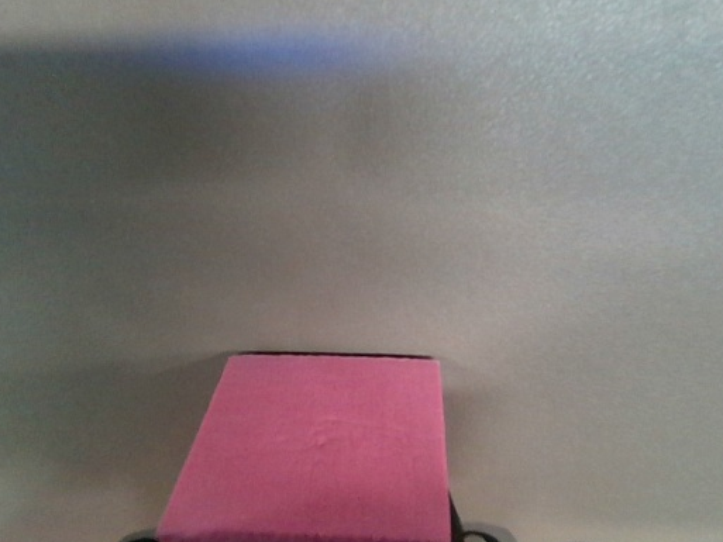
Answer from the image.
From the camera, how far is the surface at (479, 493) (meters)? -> approx. 0.173 meters
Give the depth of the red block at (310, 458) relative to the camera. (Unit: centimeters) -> approx. 11.9 centimeters
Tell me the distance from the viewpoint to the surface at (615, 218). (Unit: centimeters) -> approx. 13.7 centimeters
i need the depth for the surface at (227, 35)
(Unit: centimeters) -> approx. 12.6 centimeters
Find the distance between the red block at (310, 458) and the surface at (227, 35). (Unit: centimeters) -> approx. 9.7 centimeters
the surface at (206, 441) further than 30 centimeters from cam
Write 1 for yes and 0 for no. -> 0
